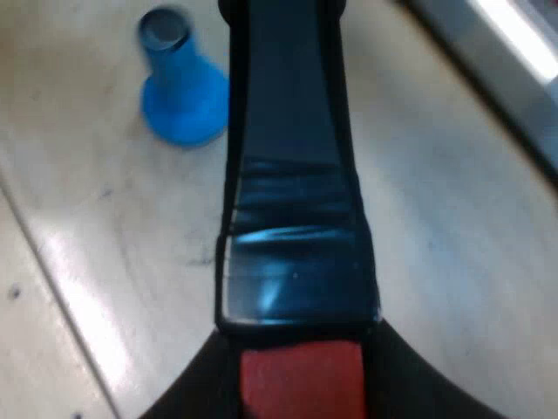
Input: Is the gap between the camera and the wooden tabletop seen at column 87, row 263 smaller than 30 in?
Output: Yes.
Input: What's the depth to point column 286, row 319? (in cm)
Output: Its depth is about 8.3 cm.
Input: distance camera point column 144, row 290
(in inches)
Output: Looks like 10.9 in.
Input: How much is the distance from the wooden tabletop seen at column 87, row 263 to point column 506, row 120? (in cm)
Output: approx 24.4 cm
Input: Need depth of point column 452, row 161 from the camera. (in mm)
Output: Approximately 297 mm.
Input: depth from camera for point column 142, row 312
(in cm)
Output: Close to 27.4 cm.
